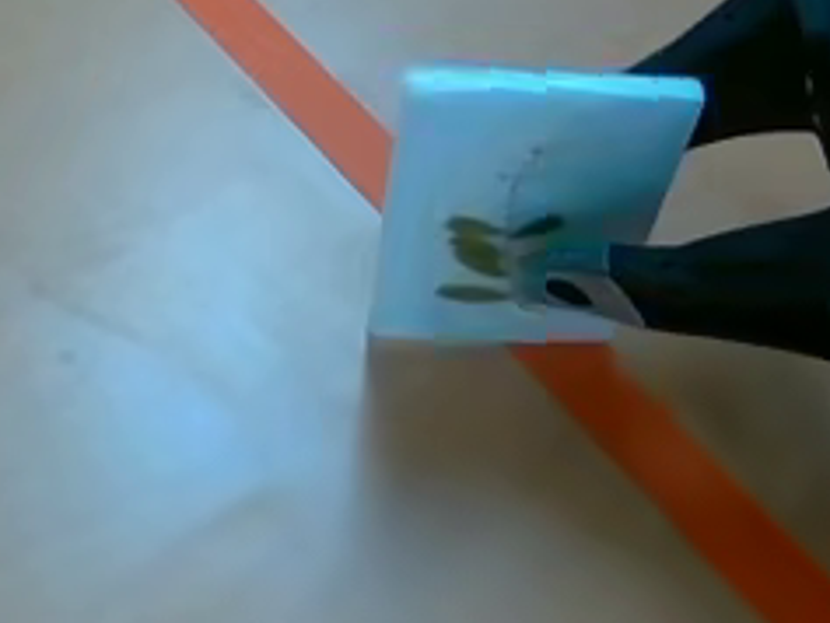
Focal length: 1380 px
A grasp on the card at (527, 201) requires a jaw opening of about 6 centimeters.
